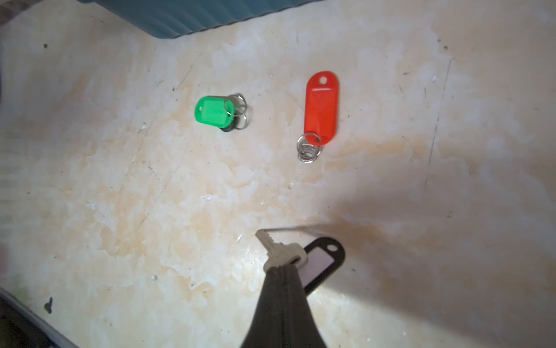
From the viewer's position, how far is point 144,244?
19.6 centimetres

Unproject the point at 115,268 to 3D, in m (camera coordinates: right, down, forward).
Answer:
(-0.179, 0.099, 0.211)

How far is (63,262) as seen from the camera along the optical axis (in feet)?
0.817

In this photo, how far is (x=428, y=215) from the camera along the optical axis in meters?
0.112

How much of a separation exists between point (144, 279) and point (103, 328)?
0.282 ft

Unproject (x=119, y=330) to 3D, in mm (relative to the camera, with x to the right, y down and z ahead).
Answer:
(-168, 155, 203)

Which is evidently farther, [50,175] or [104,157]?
[50,175]

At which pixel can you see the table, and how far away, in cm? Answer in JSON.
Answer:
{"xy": [120, 196], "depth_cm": 21.4}

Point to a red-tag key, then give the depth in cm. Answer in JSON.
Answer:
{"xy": [322, 108], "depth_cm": 13.4}

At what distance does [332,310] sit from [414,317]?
4.6cm

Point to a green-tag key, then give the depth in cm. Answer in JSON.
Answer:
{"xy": [215, 113], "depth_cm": 16.4}

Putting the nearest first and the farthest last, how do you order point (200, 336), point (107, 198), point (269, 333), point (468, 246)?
point (269, 333)
point (468, 246)
point (200, 336)
point (107, 198)

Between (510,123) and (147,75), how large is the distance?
0.293 meters

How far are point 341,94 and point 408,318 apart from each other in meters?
0.135

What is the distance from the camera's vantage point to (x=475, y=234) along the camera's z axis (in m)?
0.104

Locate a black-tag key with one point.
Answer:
[322, 258]

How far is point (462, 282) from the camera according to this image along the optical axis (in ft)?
0.345

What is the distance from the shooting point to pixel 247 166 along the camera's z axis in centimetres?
15.7

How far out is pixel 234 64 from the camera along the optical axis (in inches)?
6.60

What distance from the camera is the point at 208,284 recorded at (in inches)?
6.50

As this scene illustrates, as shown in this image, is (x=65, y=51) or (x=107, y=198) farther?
(x=65, y=51)
